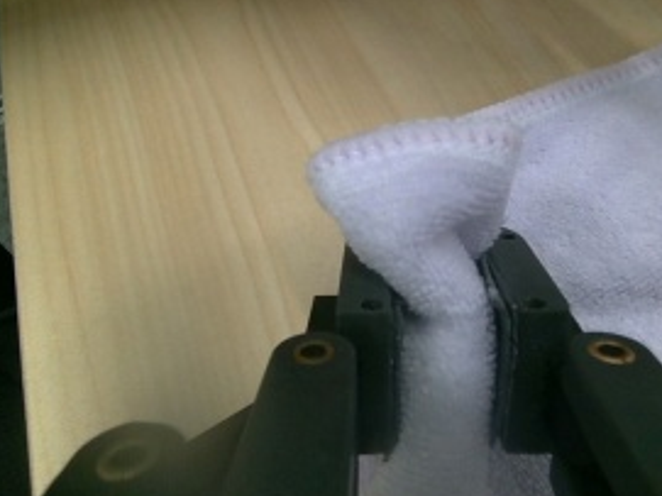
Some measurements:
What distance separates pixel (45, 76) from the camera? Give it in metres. 0.183 metres
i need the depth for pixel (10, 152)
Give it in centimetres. 16.9 centimetres
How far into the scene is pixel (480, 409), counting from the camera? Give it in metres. 0.081 metres
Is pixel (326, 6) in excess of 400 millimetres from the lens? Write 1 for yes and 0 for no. 0
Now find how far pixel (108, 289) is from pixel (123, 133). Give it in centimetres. 5.1 centimetres
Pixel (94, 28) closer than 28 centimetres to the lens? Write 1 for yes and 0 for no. 1
